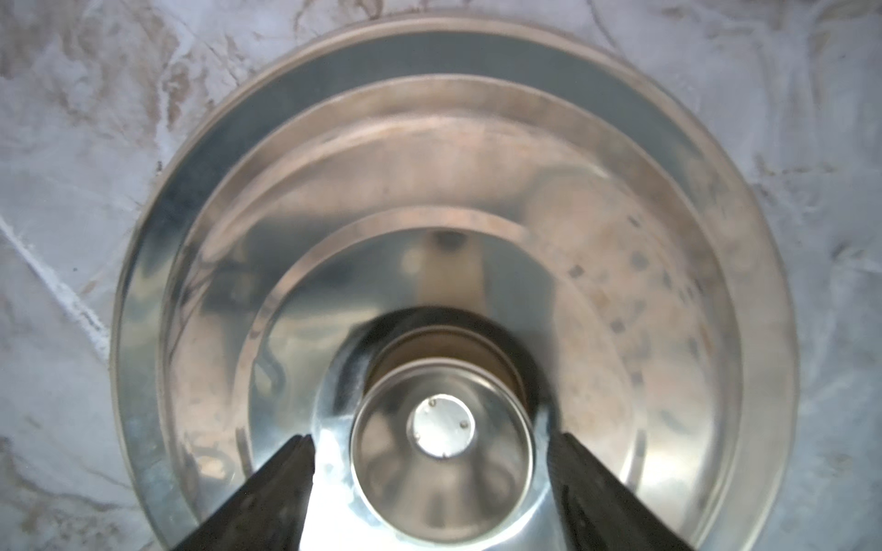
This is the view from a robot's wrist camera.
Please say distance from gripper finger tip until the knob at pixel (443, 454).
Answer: 1.4 cm
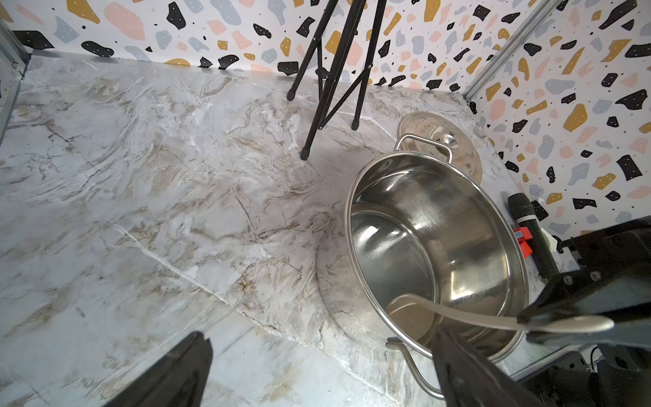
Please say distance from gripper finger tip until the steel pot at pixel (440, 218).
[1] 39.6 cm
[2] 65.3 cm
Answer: 1
